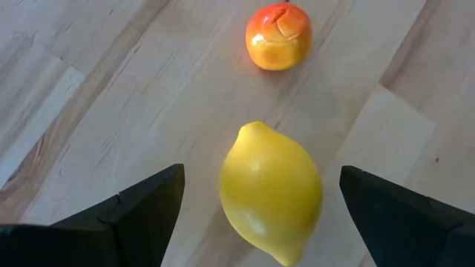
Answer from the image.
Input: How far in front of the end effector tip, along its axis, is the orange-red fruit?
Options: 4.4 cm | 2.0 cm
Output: 2.0 cm
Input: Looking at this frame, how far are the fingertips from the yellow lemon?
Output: 1.9 cm
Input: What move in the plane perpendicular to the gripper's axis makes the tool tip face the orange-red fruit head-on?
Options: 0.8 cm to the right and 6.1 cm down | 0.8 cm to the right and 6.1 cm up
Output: 0.8 cm to the right and 6.1 cm up
